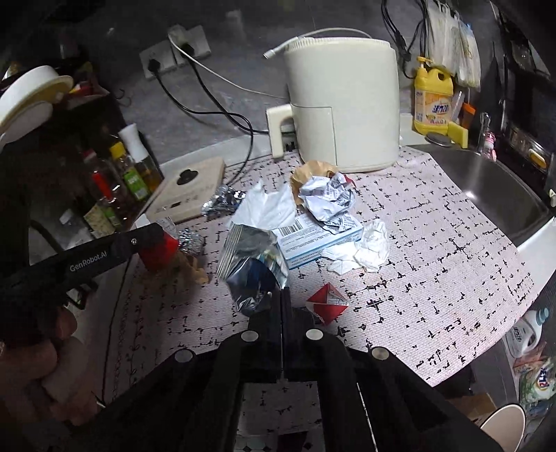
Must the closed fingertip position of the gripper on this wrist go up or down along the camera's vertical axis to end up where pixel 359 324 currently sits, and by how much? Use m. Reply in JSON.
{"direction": "down", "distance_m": 0.052}

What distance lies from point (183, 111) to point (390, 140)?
1.618 feet

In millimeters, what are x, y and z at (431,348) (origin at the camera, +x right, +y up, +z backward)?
(154, -110, -152)

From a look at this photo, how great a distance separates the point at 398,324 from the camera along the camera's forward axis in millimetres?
182

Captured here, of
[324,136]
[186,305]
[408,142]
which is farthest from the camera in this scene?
[408,142]

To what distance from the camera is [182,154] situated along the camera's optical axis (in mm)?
531

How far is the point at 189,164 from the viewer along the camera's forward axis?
21.30 inches

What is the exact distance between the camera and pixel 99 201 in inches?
14.15

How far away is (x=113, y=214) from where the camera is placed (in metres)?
0.389

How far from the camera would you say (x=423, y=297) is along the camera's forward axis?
192 mm

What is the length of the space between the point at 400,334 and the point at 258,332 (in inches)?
6.71

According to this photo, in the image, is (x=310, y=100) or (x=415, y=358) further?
(x=310, y=100)

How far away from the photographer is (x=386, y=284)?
21.8 centimetres

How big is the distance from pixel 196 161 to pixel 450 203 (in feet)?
1.972

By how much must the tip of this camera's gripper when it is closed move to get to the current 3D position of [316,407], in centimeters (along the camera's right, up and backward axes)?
(3.3, -11.5, -1.6)

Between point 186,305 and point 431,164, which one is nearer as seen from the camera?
point 186,305

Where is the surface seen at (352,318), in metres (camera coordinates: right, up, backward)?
(0.078, -0.083, -0.201)

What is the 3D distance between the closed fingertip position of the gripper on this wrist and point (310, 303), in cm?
10.8

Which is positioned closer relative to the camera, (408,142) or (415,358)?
(415,358)

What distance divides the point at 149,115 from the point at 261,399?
64.4 cm

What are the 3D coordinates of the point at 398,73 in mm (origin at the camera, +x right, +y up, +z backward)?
(350, 478, -402)

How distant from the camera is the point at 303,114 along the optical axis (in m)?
0.326

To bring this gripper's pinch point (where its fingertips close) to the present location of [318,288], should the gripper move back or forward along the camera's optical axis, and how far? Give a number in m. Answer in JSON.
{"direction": "forward", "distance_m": 0.106}

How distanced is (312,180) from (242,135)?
38.1 cm

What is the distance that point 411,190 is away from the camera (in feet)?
1.026

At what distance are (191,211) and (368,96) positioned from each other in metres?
0.363

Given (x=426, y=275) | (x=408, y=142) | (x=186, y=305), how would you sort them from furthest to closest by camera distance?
1. (x=408, y=142)
2. (x=186, y=305)
3. (x=426, y=275)
